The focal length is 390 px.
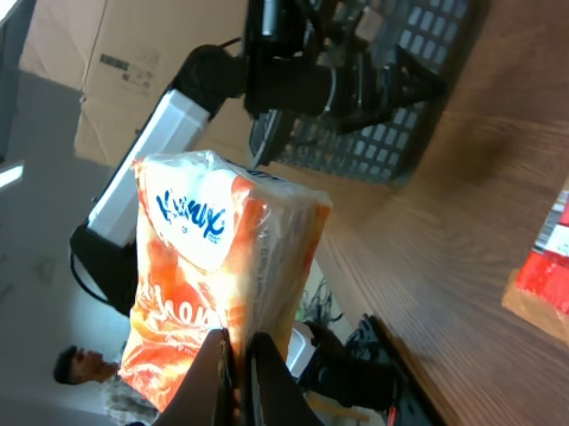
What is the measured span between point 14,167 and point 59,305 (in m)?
1.49

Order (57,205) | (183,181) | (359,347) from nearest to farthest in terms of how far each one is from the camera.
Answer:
(183,181)
(359,347)
(57,205)

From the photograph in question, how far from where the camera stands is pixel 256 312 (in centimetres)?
9.6

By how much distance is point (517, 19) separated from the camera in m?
0.58

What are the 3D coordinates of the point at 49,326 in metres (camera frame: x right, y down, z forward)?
(-2.400, 1.158, 3.682)

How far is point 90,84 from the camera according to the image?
0.87m

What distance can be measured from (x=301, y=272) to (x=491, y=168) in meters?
0.51

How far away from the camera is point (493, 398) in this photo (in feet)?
1.40

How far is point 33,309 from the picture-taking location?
361.4 cm

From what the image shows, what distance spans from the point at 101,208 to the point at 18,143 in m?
3.54

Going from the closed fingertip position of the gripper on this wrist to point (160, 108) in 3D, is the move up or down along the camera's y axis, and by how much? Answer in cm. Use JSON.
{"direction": "up", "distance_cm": 14.7}

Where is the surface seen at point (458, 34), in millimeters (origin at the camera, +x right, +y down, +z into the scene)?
(274, -284, 636)

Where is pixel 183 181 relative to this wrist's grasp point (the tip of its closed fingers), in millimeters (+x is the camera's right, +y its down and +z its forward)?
(-16, -43, 3)

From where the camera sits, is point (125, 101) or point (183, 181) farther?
point (125, 101)

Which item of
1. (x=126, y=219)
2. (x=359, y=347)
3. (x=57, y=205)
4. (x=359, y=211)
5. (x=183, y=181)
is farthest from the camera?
(x=57, y=205)

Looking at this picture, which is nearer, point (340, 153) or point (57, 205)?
point (340, 153)

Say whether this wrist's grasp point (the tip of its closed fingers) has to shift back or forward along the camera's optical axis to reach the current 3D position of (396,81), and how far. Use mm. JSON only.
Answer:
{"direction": "forward", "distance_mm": 318}

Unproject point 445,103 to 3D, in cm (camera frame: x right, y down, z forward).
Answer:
(27.1, -18.7, 68.3)

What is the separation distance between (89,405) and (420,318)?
4556 mm

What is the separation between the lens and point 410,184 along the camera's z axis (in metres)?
0.71

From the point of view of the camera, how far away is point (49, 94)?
10.114 ft

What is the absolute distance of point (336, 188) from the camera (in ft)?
3.45

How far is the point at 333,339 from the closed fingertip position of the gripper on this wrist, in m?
0.46

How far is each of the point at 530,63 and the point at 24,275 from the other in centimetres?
420.5

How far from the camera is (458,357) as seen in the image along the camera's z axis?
1.598 ft

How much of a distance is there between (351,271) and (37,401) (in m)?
4.59

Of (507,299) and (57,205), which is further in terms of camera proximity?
(57,205)
